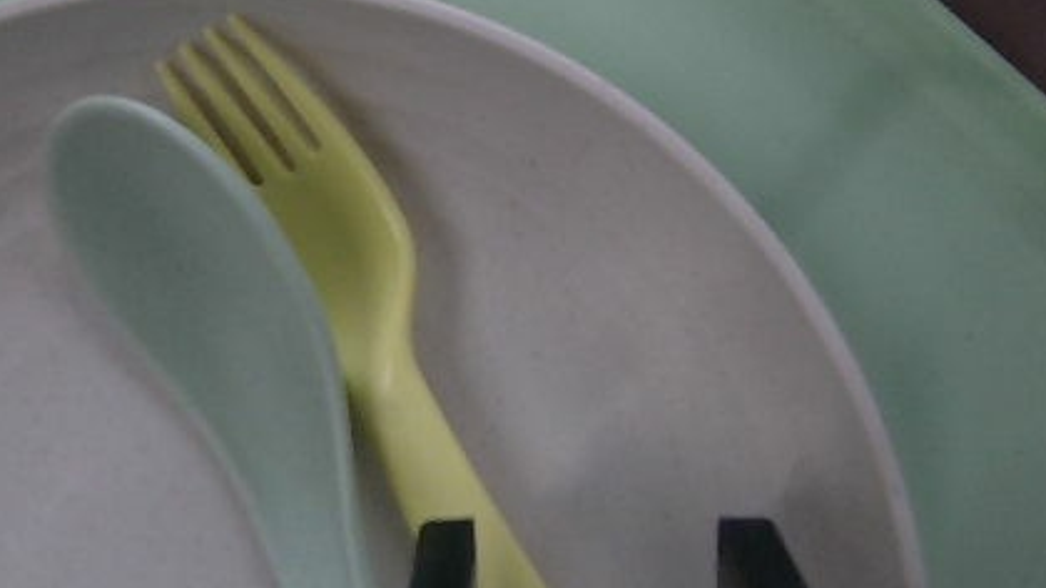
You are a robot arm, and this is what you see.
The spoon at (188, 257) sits 17.9 cm from the camera.
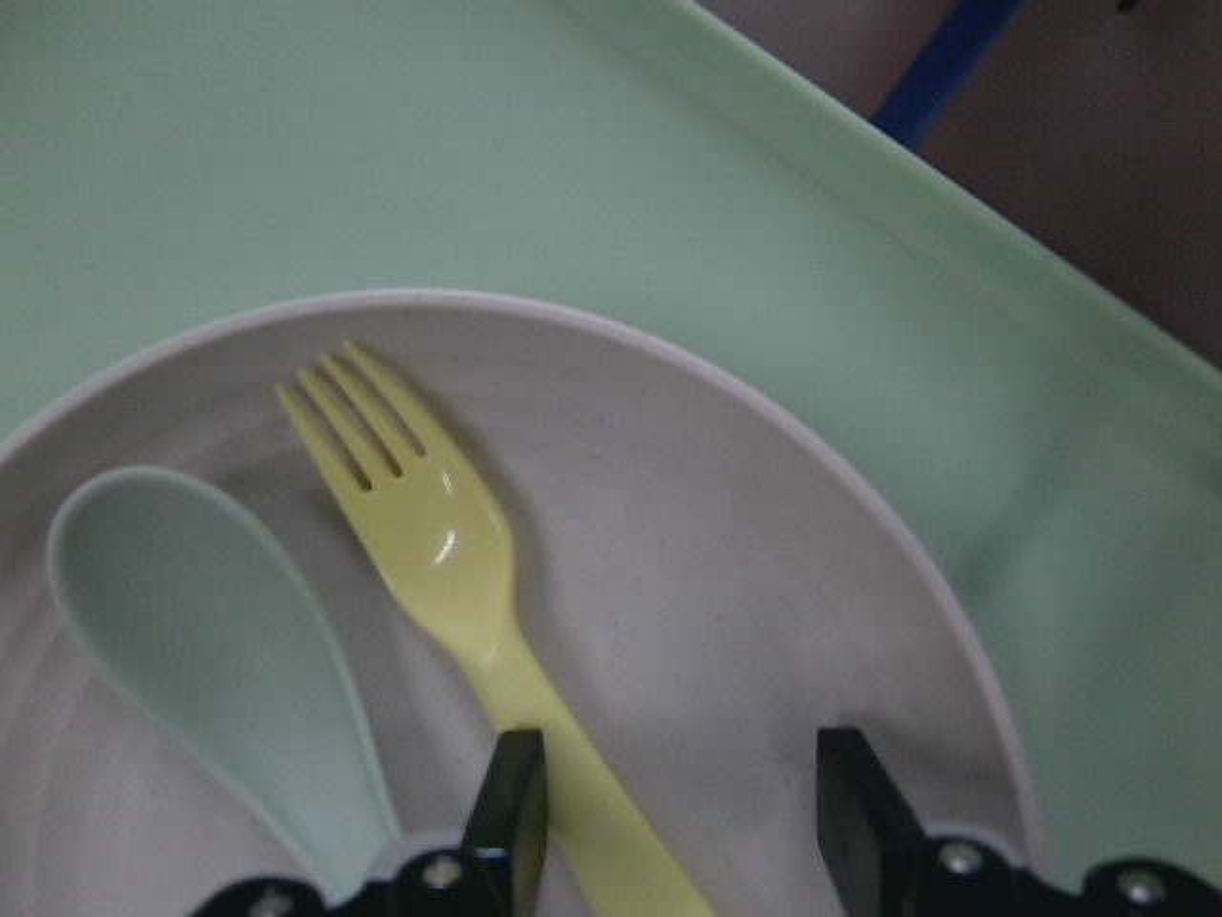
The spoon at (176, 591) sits 15.7 cm from the camera.
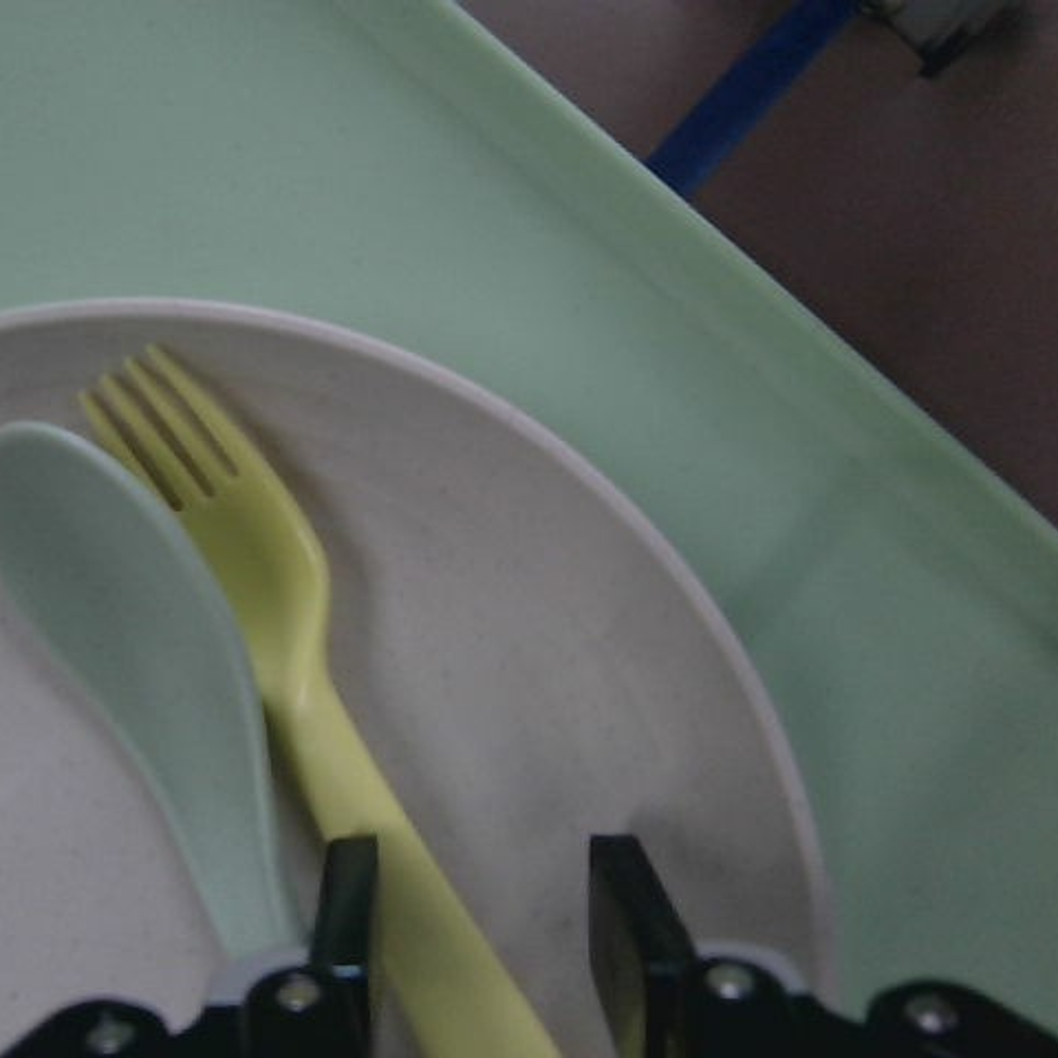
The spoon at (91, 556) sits 17.2 cm from the camera.
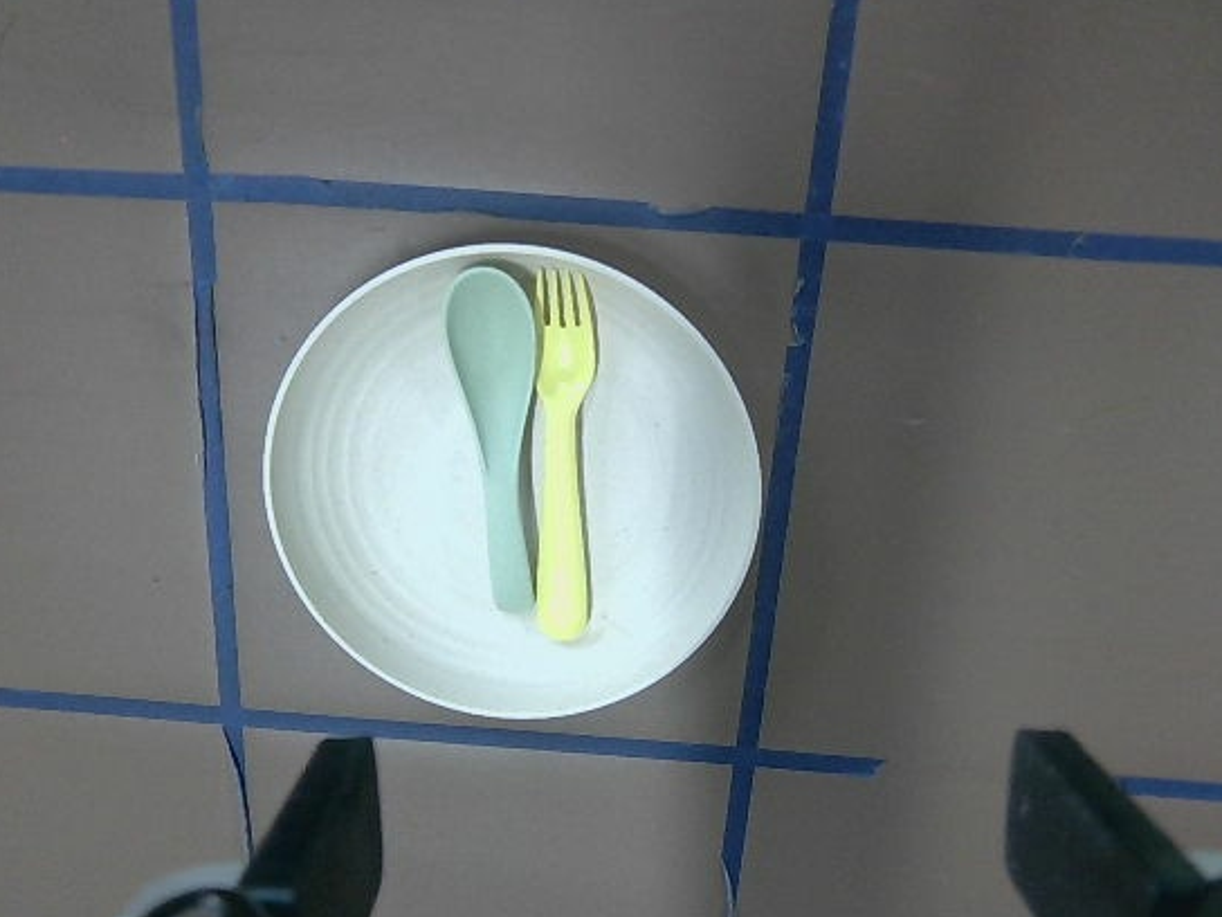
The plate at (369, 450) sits 44.4 cm from the camera.
